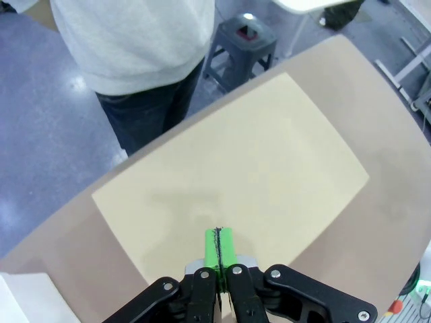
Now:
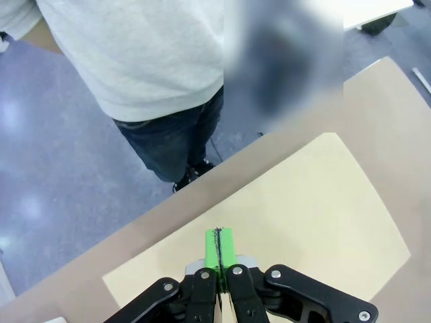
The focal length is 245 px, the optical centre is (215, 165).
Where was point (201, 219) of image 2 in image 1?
[182, 136]
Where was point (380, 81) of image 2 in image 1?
[334, 53]
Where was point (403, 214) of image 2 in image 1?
[362, 161]
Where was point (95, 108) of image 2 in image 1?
[68, 102]
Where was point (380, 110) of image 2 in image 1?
[333, 75]
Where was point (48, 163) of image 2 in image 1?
[22, 157]
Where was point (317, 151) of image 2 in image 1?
[275, 88]
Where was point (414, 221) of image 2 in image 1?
[374, 168]
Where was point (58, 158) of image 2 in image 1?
[33, 151]
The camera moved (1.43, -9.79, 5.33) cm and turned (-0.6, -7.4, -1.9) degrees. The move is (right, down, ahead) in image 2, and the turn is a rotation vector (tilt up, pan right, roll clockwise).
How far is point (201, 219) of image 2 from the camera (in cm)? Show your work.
Same point in image 1: (182, 136)
Lens distortion: small
With the camera's turn undone = (182, 136) rotated by (0.6, 7.4, 1.9) degrees = (215, 133)
Parallax in y = 133 - 219 = -86 px
Pixels from centre = 133 - 165 = -32 px
Depth = (focal length · move down - pixels from centre · move ahead) / parallax = (245 · (-9.79) - (-32) · 5.33) / (-86) = (-2398.55 - (-170.56)) / (-86) = -2227.99 / (-86) = 25.9 cm
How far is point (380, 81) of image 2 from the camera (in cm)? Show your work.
Same point in image 1: (334, 53)
Lens distortion: too large to triangulate
Depth by eye ≈ 44.9 cm
